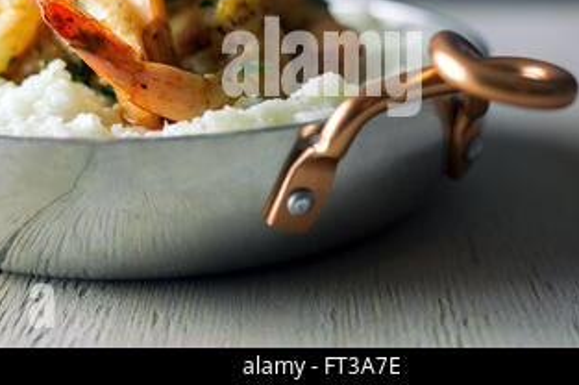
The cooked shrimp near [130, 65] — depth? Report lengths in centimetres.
36.4
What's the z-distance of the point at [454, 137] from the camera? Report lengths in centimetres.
40.2
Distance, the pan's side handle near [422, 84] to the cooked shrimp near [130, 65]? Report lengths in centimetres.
7.6
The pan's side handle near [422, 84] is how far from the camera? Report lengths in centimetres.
35.2
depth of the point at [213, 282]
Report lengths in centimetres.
38.2
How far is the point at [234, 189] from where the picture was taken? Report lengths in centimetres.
35.5
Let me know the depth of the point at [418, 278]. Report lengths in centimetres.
38.7
